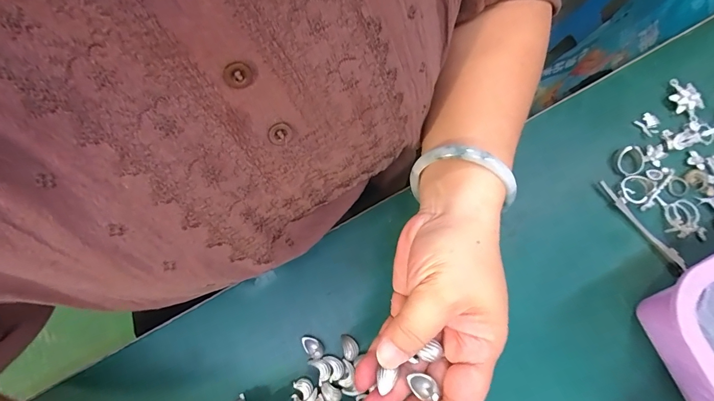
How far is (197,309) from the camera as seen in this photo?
30.0cm

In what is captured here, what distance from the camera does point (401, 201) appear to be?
0.327m

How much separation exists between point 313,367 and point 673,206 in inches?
13.75

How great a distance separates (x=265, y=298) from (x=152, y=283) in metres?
0.116

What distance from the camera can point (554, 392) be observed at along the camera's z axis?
0.300 meters

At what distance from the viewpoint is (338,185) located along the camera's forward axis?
23.4 cm

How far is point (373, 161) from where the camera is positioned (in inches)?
9.15

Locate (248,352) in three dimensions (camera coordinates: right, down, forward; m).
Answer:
(-0.088, 0.124, 0.294)

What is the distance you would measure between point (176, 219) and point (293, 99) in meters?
0.085

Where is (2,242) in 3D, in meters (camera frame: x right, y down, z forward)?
(-0.149, 0.018, 0.152)

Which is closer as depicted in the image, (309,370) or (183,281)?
(183,281)

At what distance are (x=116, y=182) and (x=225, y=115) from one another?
0.190ft

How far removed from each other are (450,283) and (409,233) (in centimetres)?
5.0

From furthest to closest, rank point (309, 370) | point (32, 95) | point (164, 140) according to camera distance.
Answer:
1. point (309, 370)
2. point (164, 140)
3. point (32, 95)

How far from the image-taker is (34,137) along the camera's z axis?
145 millimetres

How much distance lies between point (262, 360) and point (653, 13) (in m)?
0.816

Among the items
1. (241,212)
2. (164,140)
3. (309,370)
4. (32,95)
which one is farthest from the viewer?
(309,370)

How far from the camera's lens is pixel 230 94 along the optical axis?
174 millimetres

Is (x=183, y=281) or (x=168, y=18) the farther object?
(x=183, y=281)

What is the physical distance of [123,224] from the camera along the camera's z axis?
173 millimetres

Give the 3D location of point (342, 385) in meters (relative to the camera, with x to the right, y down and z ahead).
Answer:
(-0.011, 0.145, 0.284)

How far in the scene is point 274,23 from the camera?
16.3cm

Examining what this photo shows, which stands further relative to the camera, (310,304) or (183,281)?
(310,304)
